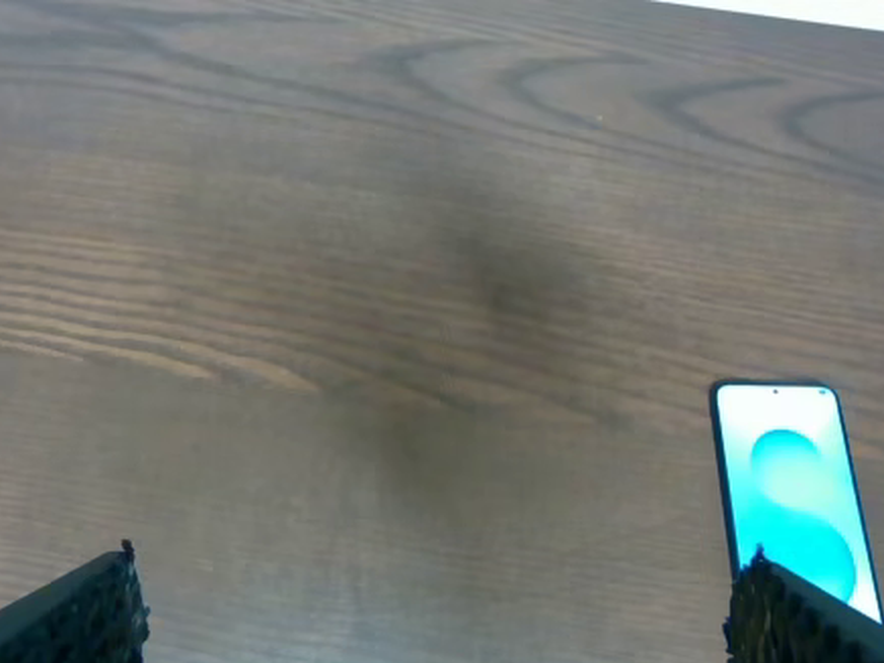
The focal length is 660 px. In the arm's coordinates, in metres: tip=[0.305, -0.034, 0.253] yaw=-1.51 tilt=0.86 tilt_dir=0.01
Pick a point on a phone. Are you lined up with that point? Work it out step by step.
Phone: pixel (789, 489)
Spot straight below the gripper: (408, 630)
Gap right in the image ≈ 0.210 m
Gap up in the image ≈ 0.074 m
Image right, in the arm's axes = (cos(yaw), sin(yaw)) = (cos(-1.51), sin(-1.51)) = (0.061, -0.998)
Image up, in the arm's axes = (-sin(yaw), cos(yaw)) = (0.998, 0.061)
Move = gap right × image right + gap up × image up = 0.210 × (0.061, -0.998) + 0.074 × (0.998, 0.061) = (0.087, -0.205) m
Goal = tip + move = (0.305, -0.034) + (0.087, -0.205) = (0.392, -0.239) m
Length of the move = √(0.087² + (-0.205)²) = 0.223 m
Lined up (within 0.02 m)? 0.223 ≥ 0.02, so no
